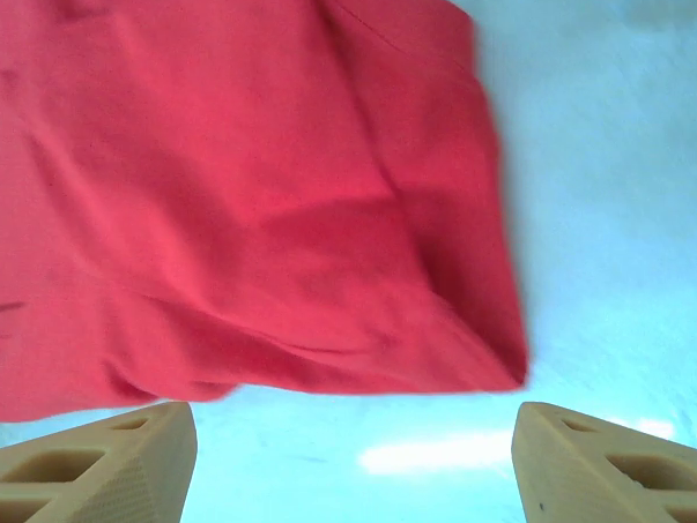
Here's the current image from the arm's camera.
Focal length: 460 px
Operator: Need depth of point <172, 291> from the camera.
[A] 94.1 cm
[B] 21.0 cm
[C] 44.4 cm
Robot: B
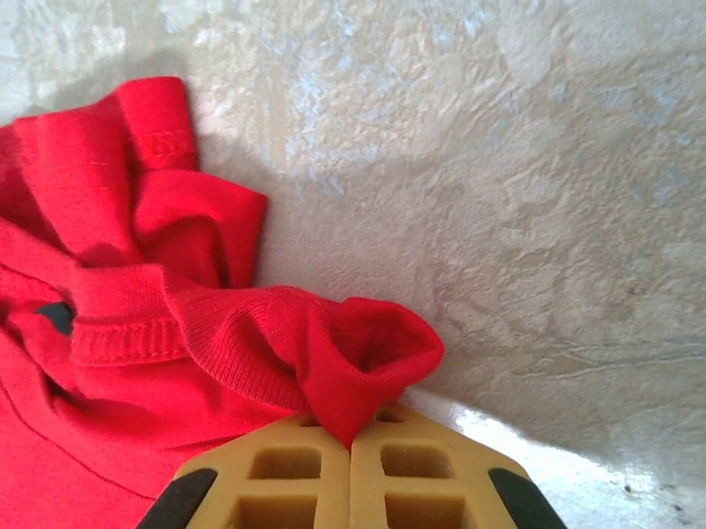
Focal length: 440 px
Operator: Need depth of point <442, 191> from the camera.
[A] 14.6 cm
[B] 8.7 cm
[C] 3.1 cm
[D] 5.2 cm
Robot: B
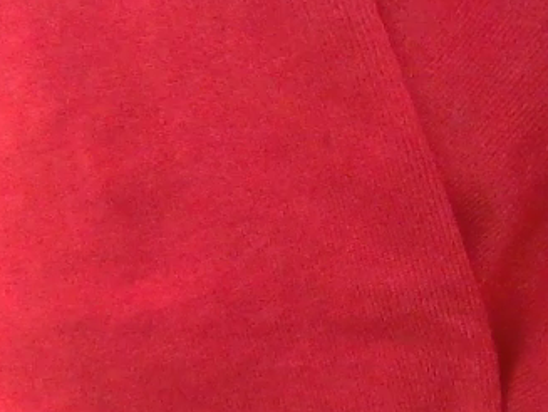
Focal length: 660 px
Operator: Need depth of point <77, 169> from the camera.
[A] 13.2 cm
[B] 9.4 cm
Robot: B
